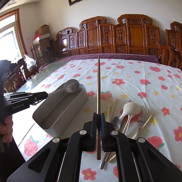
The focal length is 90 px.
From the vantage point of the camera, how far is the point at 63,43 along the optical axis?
1.625 metres

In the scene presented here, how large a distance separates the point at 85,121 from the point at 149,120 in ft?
0.633

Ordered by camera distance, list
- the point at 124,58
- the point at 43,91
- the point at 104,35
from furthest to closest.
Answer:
1. the point at 104,35
2. the point at 124,58
3. the point at 43,91

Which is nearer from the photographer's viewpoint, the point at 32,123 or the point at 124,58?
the point at 32,123

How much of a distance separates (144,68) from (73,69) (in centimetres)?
48.5

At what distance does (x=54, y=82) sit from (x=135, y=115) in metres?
0.510

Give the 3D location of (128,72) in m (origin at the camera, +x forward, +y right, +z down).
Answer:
(0.429, 0.199, -0.102)

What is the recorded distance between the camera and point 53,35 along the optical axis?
166.5 centimetres

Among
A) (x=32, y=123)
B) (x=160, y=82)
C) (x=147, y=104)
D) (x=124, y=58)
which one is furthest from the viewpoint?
(x=124, y=58)

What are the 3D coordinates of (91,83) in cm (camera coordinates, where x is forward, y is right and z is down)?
(40.8, 0.3, -3.3)

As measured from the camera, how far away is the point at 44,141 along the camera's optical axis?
0.706 feet

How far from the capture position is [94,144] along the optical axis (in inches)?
2.65

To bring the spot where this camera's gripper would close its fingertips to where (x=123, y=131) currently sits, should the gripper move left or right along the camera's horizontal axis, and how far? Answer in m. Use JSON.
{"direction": "right", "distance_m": 0.068}

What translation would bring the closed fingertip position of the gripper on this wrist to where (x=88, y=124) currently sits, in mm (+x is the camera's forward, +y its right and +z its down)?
(-33, -16, -3)

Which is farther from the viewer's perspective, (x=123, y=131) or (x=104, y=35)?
(x=104, y=35)

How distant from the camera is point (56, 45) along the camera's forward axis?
1734 mm

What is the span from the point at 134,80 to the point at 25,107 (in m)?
0.410

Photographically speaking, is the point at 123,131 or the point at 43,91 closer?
the point at 123,131

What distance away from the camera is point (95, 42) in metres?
1.274

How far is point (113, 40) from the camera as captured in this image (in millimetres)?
1097

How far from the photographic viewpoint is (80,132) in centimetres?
7.6

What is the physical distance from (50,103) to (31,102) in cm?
16.2

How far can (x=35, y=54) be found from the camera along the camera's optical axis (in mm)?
1571

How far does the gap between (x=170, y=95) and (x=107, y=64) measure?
434 millimetres

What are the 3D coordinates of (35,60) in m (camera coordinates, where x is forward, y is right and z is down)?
(1.438, -1.152, -0.629)

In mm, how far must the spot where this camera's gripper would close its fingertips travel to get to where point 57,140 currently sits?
75

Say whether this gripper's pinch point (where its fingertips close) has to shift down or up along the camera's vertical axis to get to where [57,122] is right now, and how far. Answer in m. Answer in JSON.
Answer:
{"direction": "down", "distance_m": 0.041}
